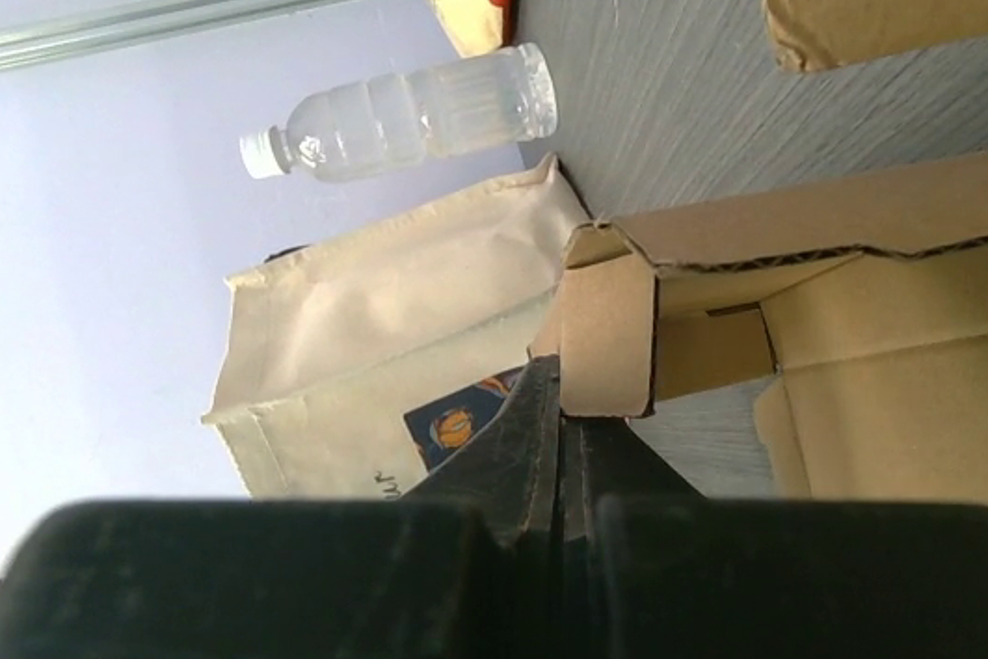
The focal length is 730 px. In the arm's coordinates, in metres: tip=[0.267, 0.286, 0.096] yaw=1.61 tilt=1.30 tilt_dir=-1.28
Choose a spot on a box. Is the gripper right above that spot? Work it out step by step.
Box: at (903, 296)
Going straight down, the gripper lands at: (918, 288)
Offset right in the picture ~ -0.001 m
Offset up in the picture ~ -0.007 m
Picture right, in the arm's axes = (cos(yaw), sin(yaw)) = (cos(1.61), sin(1.61)) = (-0.039, 0.999)
Picture up, in the arm's axes = (-sin(yaw), cos(yaw)) = (-0.999, -0.039)
Move = offset right * picture right + offset up * picture up = -0.001 * (-0.039, 0.999) + (-0.007) * (-0.999, -0.039) = (0.007, -0.001) m
Target = tip + move = (0.267, 0.286) + (0.007, -0.001) = (0.274, 0.285) m
Distance to move = sqrt(0.007**2 + (-0.001)**2) = 0.007 m
Lined up (within 0.02 m)? 0.007 < 0.02, so yes
